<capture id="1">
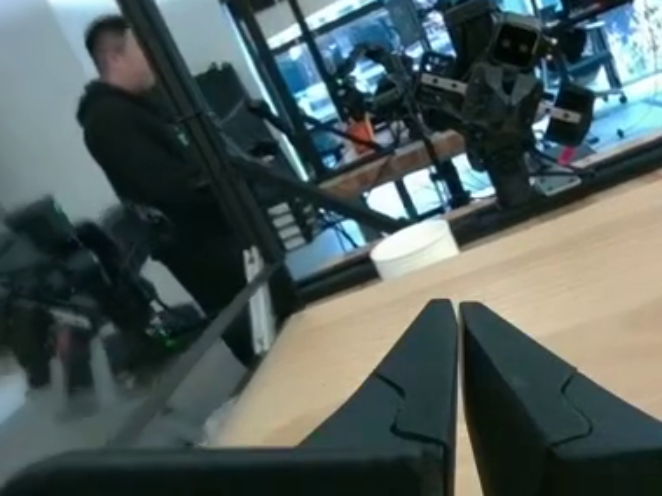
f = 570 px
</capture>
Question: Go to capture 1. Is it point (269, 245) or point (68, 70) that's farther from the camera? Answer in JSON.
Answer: {"result": "point (68, 70)"}

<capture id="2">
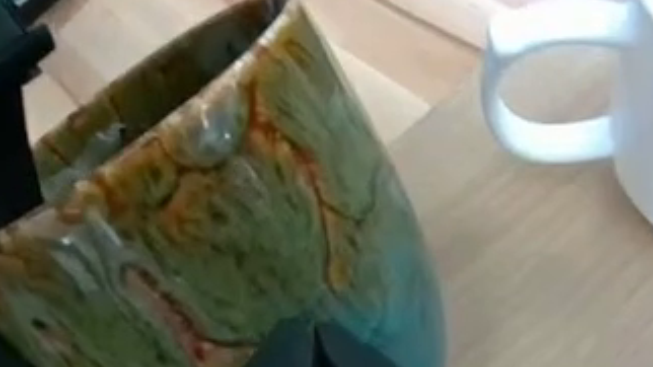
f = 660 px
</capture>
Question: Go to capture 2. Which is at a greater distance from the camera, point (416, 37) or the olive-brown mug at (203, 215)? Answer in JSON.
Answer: {"result": "point (416, 37)"}

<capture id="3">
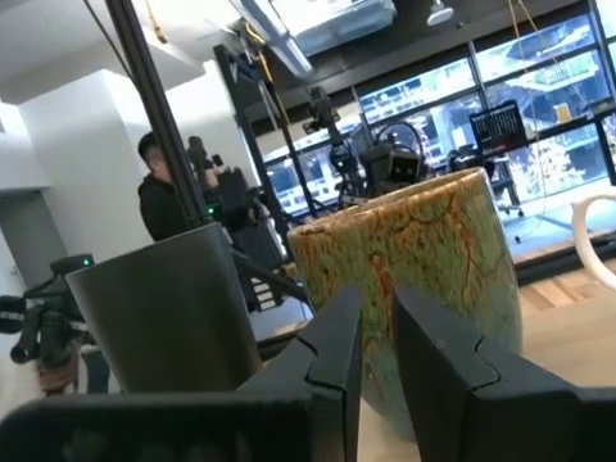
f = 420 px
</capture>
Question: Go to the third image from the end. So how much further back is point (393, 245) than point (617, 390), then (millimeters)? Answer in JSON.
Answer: {"result_mm": 429}

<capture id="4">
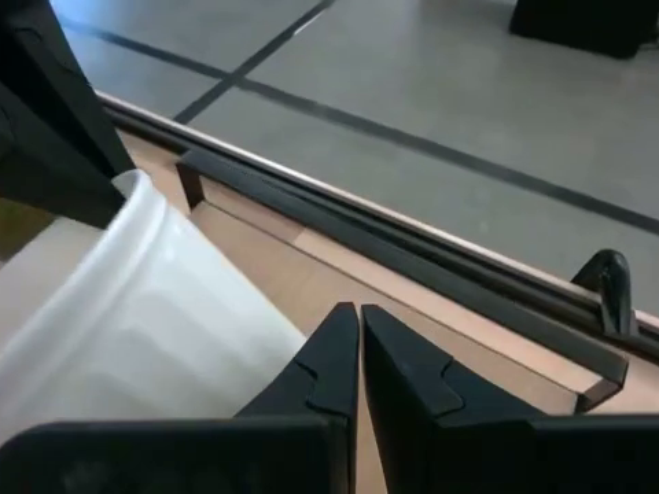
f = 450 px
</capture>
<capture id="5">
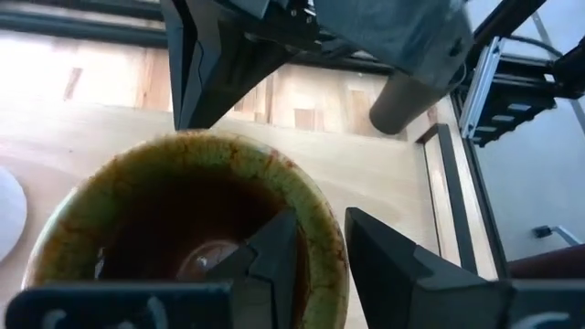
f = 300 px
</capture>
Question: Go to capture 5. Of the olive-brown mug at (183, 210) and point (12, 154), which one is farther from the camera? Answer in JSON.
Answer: {"result": "point (12, 154)"}

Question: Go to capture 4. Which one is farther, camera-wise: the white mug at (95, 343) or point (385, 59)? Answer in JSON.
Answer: {"result": "point (385, 59)"}

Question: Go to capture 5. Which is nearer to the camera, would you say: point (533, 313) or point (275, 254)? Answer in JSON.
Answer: {"result": "point (533, 313)"}

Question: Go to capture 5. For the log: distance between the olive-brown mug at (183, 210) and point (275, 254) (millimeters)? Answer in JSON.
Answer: {"result_mm": 65}

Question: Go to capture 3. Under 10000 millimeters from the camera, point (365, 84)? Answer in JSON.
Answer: {"result": true}

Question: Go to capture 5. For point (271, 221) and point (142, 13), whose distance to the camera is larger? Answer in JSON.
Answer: {"result": "point (142, 13)"}

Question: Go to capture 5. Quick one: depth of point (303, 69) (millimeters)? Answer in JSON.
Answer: {"result_mm": 470}

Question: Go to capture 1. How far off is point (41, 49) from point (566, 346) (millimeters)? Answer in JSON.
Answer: {"result_mm": 4233}

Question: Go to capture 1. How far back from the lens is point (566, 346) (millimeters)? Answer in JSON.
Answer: {"result_mm": 194}

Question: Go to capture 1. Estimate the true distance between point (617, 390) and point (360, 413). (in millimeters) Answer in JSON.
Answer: {"result_mm": 126}

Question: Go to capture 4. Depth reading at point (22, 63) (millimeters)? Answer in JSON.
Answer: {"result_mm": 100}

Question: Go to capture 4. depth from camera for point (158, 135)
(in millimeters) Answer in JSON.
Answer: {"result_mm": 488}

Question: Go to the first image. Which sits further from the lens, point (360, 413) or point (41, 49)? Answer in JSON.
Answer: {"result": "point (41, 49)"}

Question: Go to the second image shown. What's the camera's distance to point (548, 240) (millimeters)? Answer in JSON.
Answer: {"result_mm": 227}

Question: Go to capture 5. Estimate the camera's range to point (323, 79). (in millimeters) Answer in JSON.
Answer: {"result_mm": 470}

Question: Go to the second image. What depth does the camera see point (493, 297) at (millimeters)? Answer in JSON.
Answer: {"result_mm": 222}

